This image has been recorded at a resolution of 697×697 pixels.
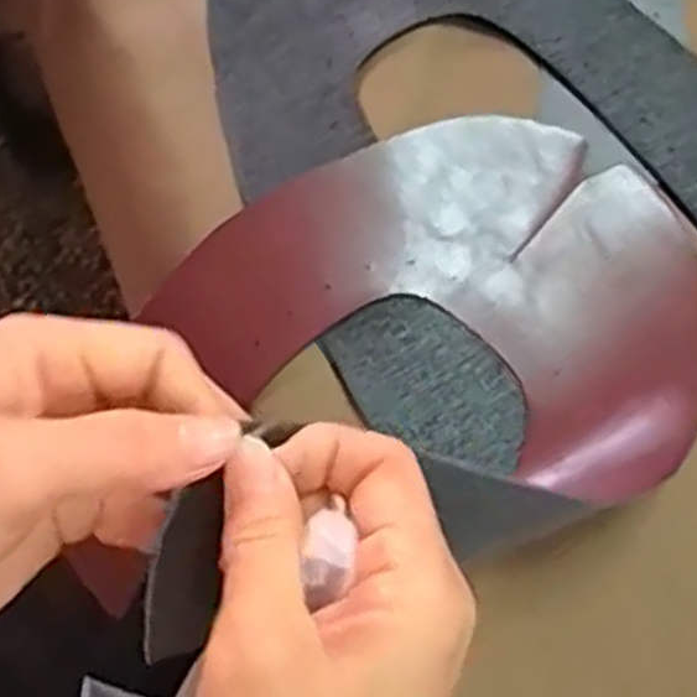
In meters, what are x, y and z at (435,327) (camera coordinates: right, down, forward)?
(0.033, -0.009, 0.367)

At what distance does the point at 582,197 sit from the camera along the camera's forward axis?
387mm

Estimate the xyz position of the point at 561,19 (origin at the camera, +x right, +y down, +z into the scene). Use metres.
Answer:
(0.096, -0.148, 0.415)

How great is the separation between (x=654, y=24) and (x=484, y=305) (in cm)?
16.7

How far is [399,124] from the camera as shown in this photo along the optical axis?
39.4 cm

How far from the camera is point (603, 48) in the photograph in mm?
411

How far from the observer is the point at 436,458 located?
0.28 meters

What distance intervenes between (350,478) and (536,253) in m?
0.16

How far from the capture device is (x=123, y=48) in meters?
0.41

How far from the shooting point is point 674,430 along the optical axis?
1.053 ft

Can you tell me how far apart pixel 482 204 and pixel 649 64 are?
107 millimetres

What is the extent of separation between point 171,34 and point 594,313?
219 millimetres

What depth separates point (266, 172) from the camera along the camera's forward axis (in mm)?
388

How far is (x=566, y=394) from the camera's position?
0.36 m

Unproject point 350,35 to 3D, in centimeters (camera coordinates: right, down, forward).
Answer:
(0.1, -14.0, 41.1)

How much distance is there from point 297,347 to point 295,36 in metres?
0.15

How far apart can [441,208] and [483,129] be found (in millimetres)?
44

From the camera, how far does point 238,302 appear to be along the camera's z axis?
1.205 ft
